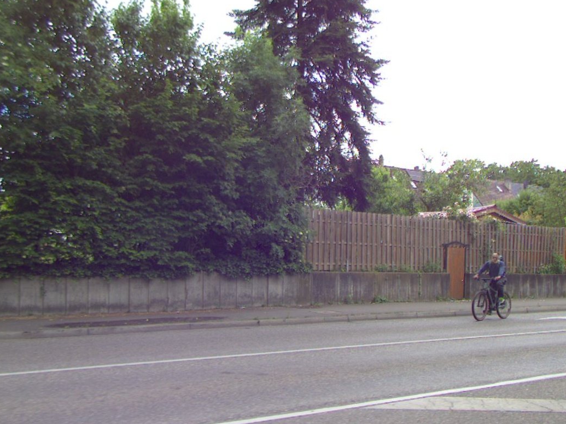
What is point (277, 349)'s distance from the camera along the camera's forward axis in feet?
26.9

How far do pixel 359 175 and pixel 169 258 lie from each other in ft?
23.6

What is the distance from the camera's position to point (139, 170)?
12670 millimetres

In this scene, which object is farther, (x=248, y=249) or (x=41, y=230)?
(x=248, y=249)

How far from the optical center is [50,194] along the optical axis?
37.4ft

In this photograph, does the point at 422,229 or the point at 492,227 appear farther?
the point at 492,227

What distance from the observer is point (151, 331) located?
388 inches

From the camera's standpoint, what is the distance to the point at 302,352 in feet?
26.0

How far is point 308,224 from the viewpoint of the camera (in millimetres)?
16234

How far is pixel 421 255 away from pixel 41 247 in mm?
12359

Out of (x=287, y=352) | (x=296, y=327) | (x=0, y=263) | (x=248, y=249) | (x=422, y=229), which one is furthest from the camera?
(x=422, y=229)

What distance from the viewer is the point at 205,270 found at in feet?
46.2

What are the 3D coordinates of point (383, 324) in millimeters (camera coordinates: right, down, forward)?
(2179, 2356, 11649)

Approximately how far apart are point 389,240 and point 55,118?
36.0ft

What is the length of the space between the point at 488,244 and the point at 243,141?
11.3 metres

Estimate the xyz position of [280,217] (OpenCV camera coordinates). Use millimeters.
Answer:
(-84, 164, 15202)

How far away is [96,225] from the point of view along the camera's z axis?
12050mm

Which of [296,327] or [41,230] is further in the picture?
[41,230]

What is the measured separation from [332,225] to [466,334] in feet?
22.6

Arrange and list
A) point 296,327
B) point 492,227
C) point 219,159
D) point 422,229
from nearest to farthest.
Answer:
point 296,327, point 219,159, point 422,229, point 492,227

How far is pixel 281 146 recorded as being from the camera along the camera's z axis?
561 inches

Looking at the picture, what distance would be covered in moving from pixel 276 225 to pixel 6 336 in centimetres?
786

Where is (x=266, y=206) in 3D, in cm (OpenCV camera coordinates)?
(-47, -14, 1497)
